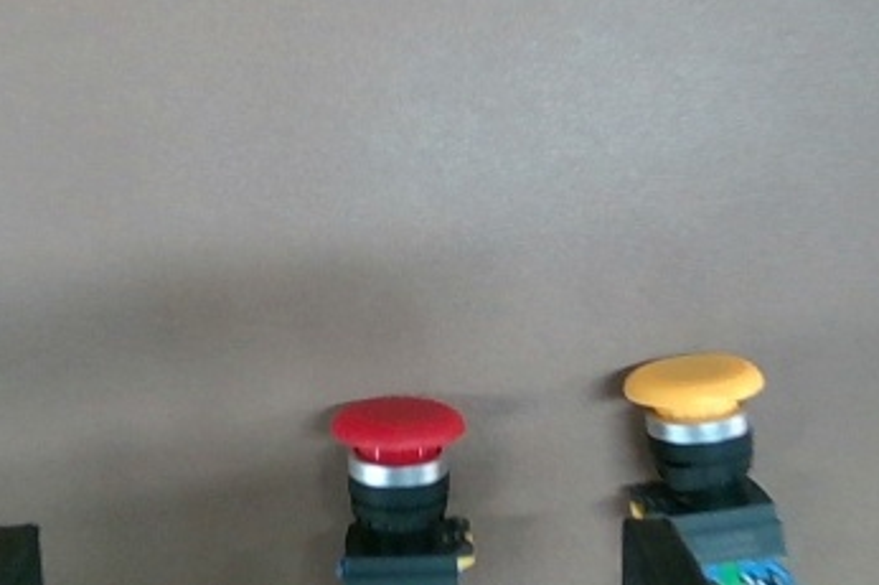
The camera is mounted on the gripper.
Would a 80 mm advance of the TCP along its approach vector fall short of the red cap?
yes
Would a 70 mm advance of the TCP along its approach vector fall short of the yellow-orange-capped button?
yes
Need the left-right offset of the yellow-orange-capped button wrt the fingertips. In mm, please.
Close to 94 mm to the right.
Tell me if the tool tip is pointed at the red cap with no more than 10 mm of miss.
no
